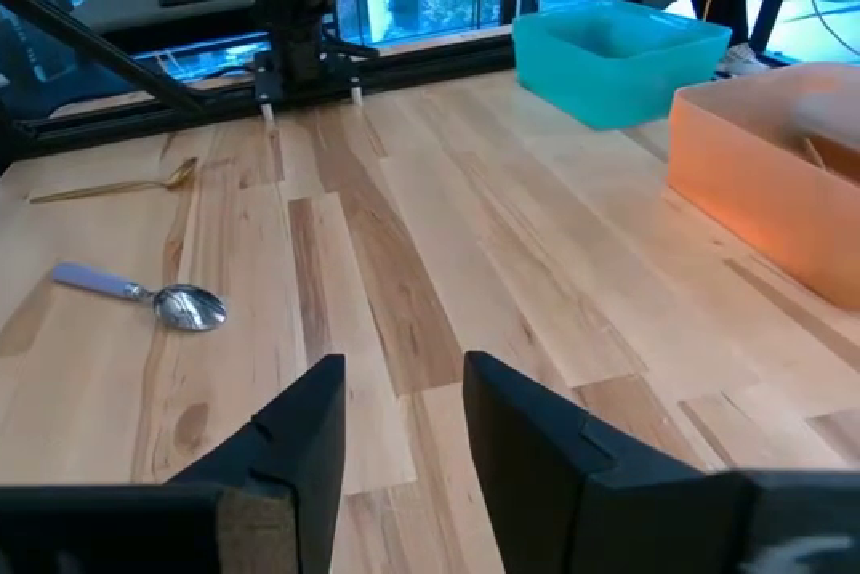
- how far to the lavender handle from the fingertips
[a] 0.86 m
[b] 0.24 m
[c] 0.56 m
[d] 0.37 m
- d
